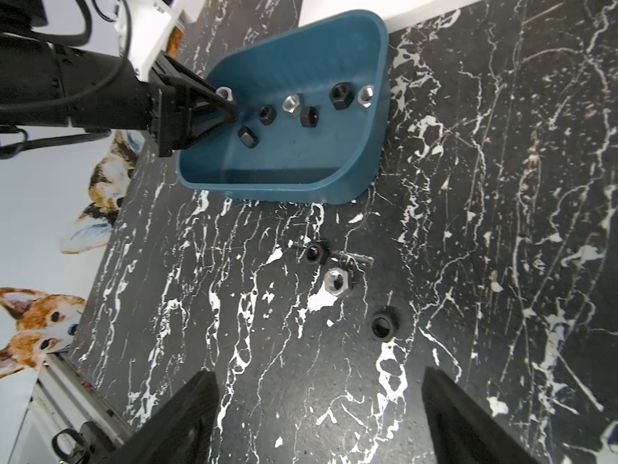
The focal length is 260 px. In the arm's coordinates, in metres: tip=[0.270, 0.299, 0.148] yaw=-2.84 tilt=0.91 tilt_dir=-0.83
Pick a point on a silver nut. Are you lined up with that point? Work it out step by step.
Silver nut: at (337, 279)
Where the gripper would land, going straight down: (401, 356)
Error right in the picture ≈ -0.053 m
Error up in the picture ≈ 0.061 m
Picture right, in the arm's axes = (cos(yaw), sin(yaw)) = (cos(-2.84), sin(-2.84)) = (-0.955, -0.297)
Picture up, in the arm's axes = (-sin(yaw), cos(yaw)) = (0.297, -0.955)
Move = error right × picture right + error up × picture up = -0.053 × (-0.955, -0.297) + 0.061 × (0.297, -0.955) = (0.069, -0.043) m
Target = tip + move = (0.270, 0.299) + (0.069, -0.043) = (0.339, 0.256) m
Length of the move = √(0.069² + (-0.043)²) = 0.081 m
Lined up (within 0.02 m)? 0.081 ≥ 0.02, so no
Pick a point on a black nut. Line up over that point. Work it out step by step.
Black nut: at (340, 94)
Where the gripper would land, going straight down: (401, 356)
Error right in the picture ≈ -0.040 m
Error up in the picture ≈ 0.250 m
Picture right, in the arm's axes = (cos(yaw), sin(yaw)) = (cos(-2.84), sin(-2.84)) = (-0.955, -0.297)
Picture up, in the arm's axes = (-sin(yaw), cos(yaw)) = (0.297, -0.955)
Move = error right × picture right + error up × picture up = -0.040 × (-0.955, -0.297) + 0.250 × (0.297, -0.955) = (0.112, -0.227) m
Target = tip + move = (0.270, 0.299) + (0.112, -0.227) = (0.382, 0.072) m
Length of the move = √(0.112² + (-0.227)²) = 0.253 m
Lined up before moving (within 0.02 m)? 0.253 ≥ 0.02, so no
